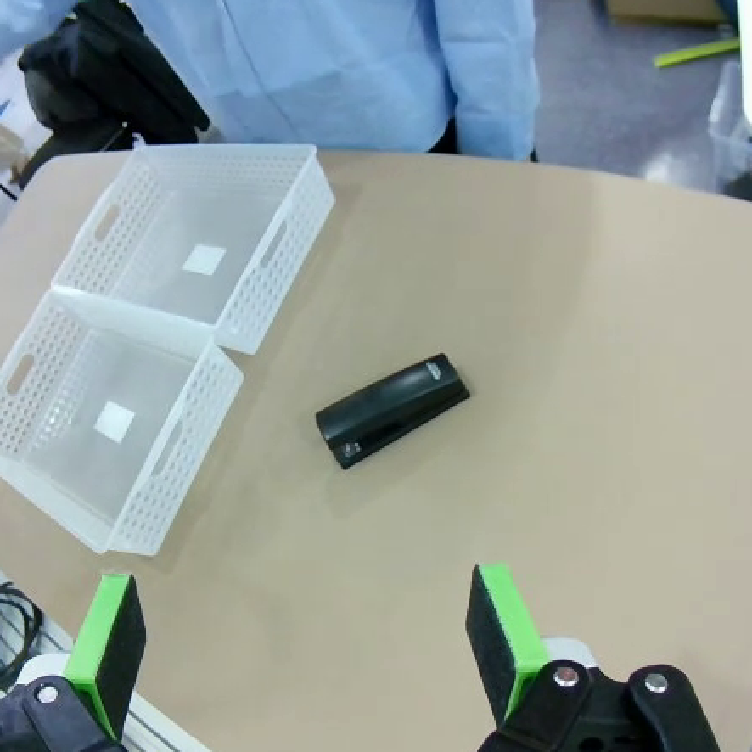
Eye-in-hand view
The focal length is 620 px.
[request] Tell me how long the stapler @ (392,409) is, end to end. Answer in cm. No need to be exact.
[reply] 11cm
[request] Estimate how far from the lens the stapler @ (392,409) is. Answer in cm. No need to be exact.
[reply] 46cm
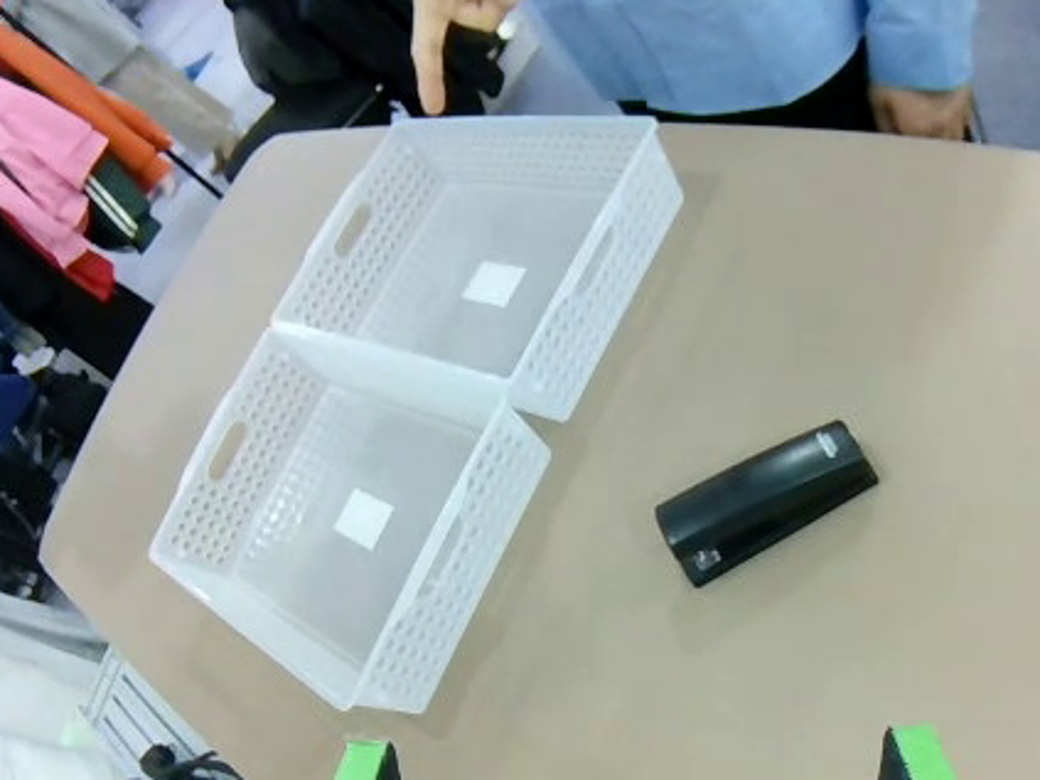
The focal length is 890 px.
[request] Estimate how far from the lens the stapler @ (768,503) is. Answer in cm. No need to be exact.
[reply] 46cm
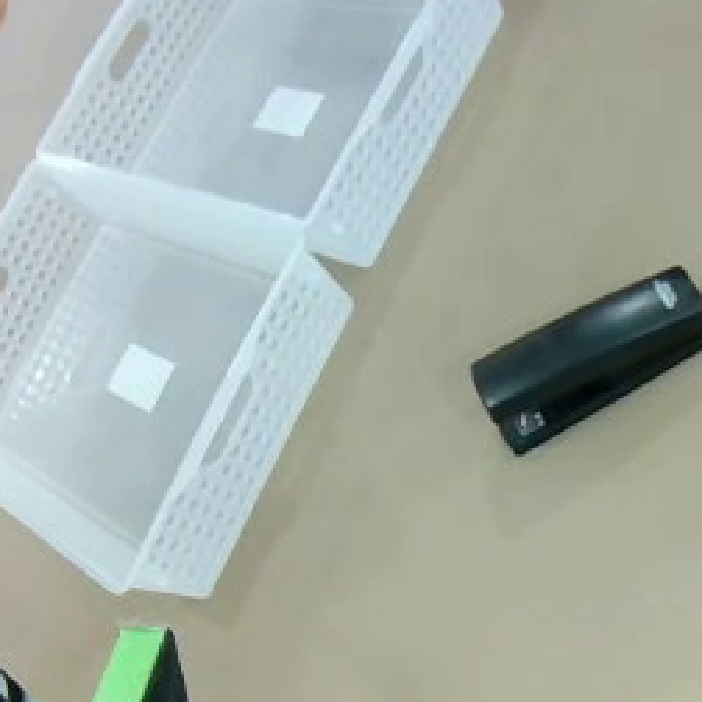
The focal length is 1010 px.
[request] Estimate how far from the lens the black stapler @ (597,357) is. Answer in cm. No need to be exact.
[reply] 46cm
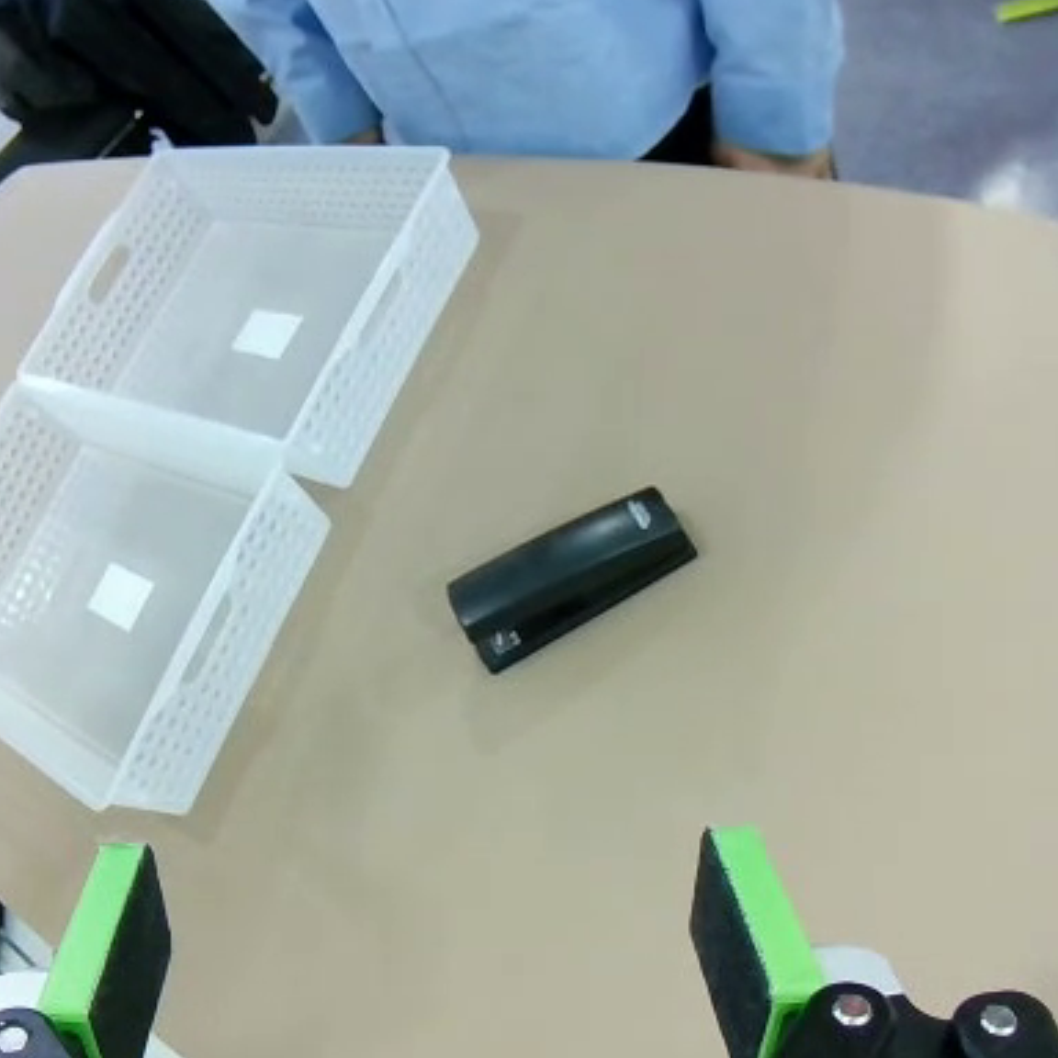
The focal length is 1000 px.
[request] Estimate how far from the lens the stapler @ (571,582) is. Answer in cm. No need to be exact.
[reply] 46cm
